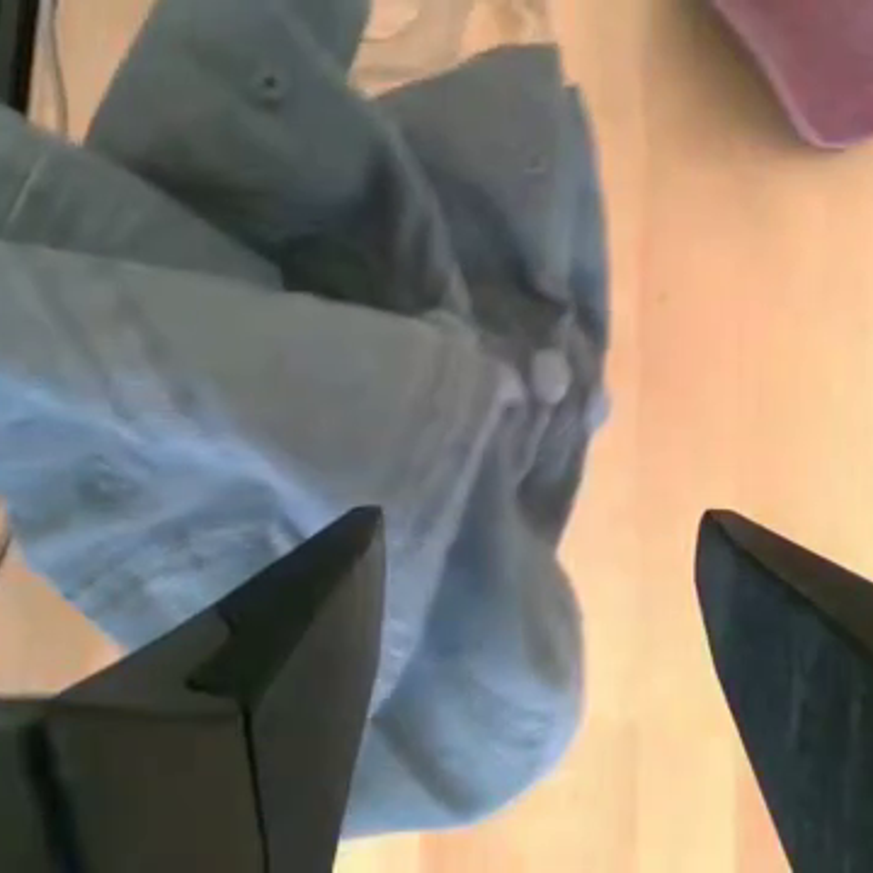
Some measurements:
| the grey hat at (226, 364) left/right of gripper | left |
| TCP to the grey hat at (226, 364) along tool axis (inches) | 1.7 |
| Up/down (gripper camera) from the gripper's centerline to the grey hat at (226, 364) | up |
